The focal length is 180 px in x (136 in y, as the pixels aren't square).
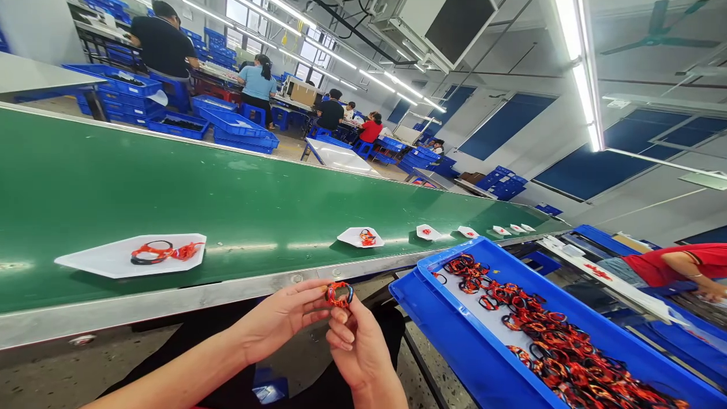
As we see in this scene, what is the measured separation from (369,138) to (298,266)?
4030mm

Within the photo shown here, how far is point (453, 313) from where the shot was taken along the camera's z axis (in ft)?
0.935

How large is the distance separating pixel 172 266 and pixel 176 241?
53mm

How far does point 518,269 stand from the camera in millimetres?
553

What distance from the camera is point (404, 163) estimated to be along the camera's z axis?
192.22 inches

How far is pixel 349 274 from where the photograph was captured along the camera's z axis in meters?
0.375

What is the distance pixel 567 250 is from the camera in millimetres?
1419

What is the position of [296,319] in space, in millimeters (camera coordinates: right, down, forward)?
(-95, 213, 246)

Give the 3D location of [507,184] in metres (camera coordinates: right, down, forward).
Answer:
(5.196, -0.943, 6.885)

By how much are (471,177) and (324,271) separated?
8237 millimetres

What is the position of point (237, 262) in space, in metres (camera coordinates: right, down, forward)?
(-0.221, 0.134, 0.302)

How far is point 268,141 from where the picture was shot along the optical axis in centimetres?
221.3

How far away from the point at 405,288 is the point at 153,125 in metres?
3.068

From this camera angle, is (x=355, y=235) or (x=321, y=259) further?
(x=355, y=235)

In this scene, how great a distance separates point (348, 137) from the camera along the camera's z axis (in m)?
4.805

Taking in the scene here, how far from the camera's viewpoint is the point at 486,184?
7.038m

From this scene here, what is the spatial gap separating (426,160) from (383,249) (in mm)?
4723

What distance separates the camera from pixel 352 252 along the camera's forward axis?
0.453 m

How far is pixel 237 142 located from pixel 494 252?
2580 millimetres
